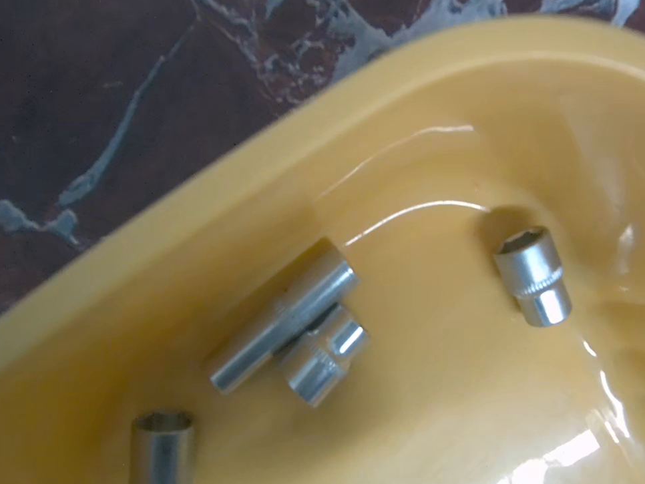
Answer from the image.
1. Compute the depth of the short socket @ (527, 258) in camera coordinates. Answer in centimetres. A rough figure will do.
12 cm
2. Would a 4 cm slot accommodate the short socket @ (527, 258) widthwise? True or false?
true
